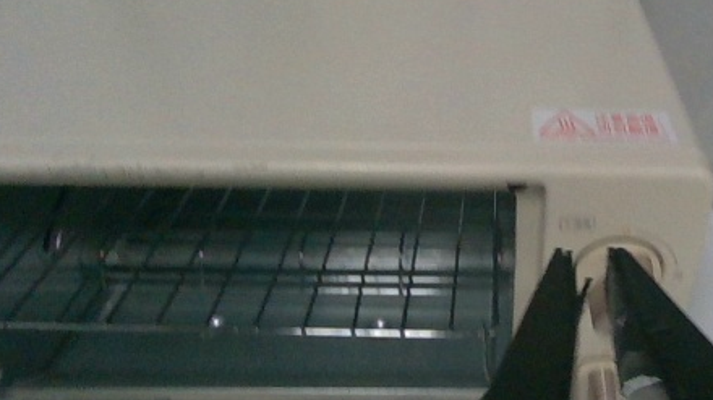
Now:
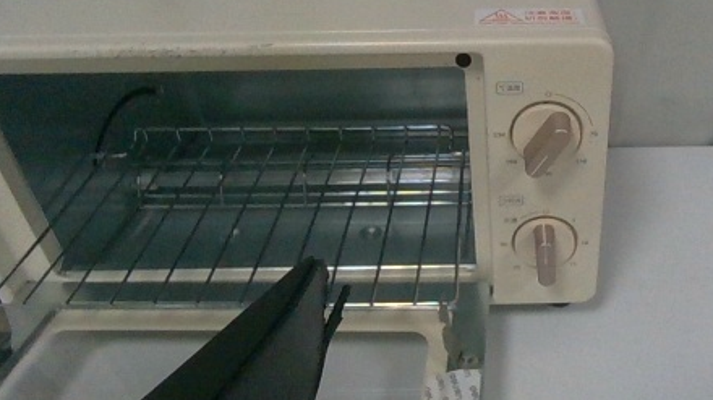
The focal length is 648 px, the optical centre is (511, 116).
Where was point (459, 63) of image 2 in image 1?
[511, 189]
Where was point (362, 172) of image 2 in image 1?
[367, 250]
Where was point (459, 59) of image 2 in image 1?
[512, 186]
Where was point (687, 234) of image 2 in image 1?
out of view
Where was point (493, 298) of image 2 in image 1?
out of view
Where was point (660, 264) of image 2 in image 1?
out of view
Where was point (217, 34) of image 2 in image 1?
[193, 142]
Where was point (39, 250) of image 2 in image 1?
out of view
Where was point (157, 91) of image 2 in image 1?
hidden
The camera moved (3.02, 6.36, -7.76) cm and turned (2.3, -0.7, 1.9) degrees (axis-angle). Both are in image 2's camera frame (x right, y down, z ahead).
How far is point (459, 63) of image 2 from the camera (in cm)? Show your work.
Match in image 1: (511, 189)
Lens distortion: small
With the camera's turn undone = (511, 189) rotated by (-2.3, 0.7, -1.9) degrees = (522, 215)
Disparity in y = 215 - 63 = 152 px
Pixels from centre = 215 - 116 = 99 px
Depth = (focal length * move down - pixels from centre * move ahead) / disparity = (648 * 6.36 - 99 * (-7.76)) / 152 = (4121.28 - (-768.24)) / 152 = 4889.52 / 152 = 32.2 cm
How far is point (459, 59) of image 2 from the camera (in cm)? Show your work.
Match in image 1: (512, 186)
Lens distortion: small
With the camera's turn undone = (512, 186) rotated by (-2.3, 0.7, -1.9) degrees = (523, 212)
Disparity in y = 212 - 59 = 153 px
Pixels from centre = 212 - 116 = 96 px
Depth = (focal length * move down - pixels from centre * move ahead) / disparity = (648 * 6.36 - 96 * (-7.76)) / 153 = (4121.28 - (-744.96)) / 153 = 4866.24 / 153 = 31.8 cm
